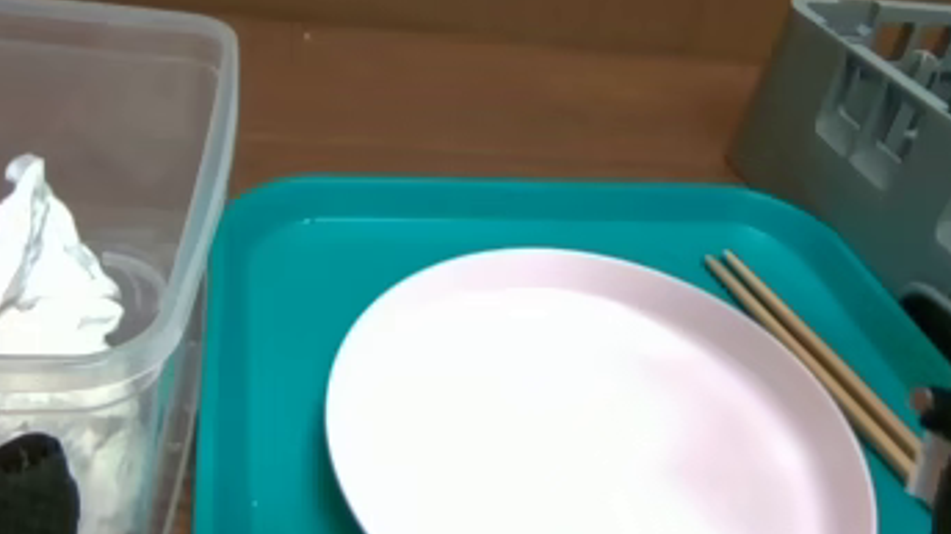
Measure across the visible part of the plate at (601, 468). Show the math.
Real span ≈ 18.0 cm
Edge pixels: (333, 458), (861, 452)
Span in the image = √((861 − 333)² + (458 − 452)²) = 528 px
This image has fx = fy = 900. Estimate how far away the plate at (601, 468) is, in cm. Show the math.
Depth = focal length × real span / span in the image = 900 × 18.0 / 528 = 30.7 cm
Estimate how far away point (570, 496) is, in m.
0.298
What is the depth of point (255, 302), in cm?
35.7
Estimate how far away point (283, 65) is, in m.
0.541
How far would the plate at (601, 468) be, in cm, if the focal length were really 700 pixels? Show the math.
Depth = focal length × real span / span in the image = 700 × 18.0 / 528 = 23.9 cm
